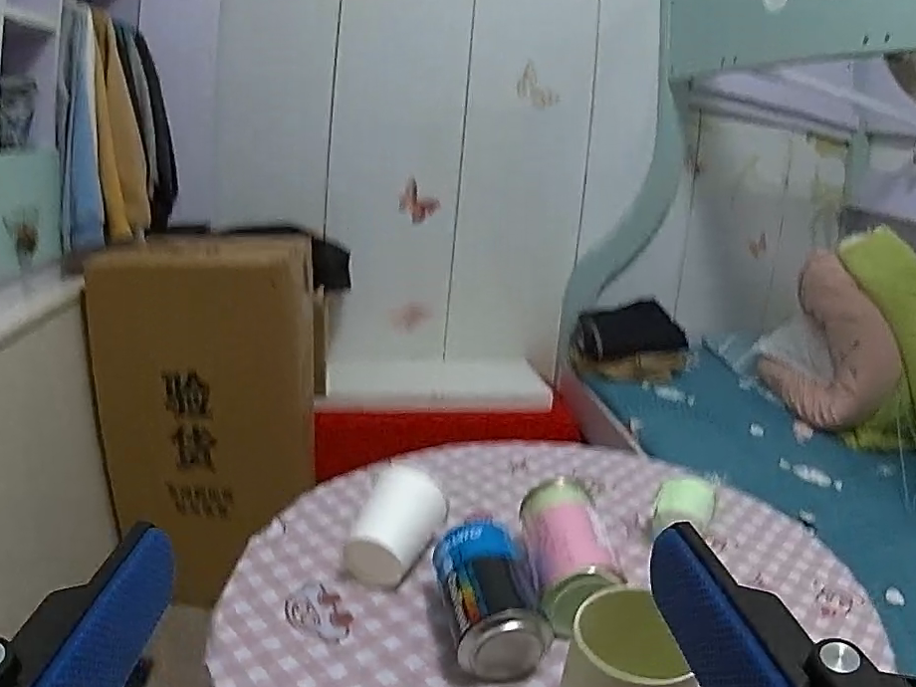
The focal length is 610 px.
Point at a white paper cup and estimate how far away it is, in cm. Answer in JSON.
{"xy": [408, 507], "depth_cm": 48.2}
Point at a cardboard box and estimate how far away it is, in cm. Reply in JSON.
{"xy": [198, 332], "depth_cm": 112.2}
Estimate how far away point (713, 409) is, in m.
1.531
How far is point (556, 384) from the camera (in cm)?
198.2
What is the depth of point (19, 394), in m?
0.873
